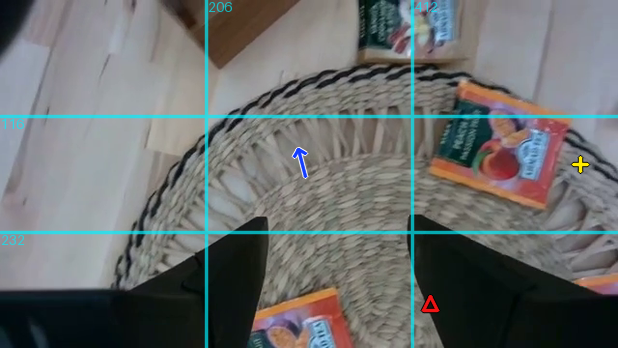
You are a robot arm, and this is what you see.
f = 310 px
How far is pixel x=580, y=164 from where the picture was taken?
Roughly 20.4 cm.
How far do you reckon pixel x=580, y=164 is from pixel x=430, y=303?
Roughly 18.7 cm.
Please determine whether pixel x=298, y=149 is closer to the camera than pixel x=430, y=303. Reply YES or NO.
NO.
